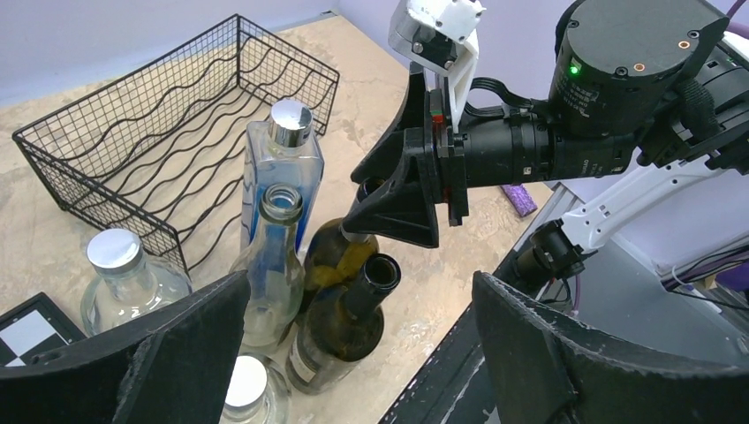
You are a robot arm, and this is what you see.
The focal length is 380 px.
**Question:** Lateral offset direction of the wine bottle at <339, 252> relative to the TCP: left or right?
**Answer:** The answer is left.

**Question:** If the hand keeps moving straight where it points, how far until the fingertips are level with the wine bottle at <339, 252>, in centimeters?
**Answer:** Around 13.8 cm to go.

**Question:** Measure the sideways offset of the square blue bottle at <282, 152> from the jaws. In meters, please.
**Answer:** About 0.073 m left, I think.

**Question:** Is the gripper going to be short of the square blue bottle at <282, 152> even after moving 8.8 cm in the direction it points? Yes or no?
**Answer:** Yes.

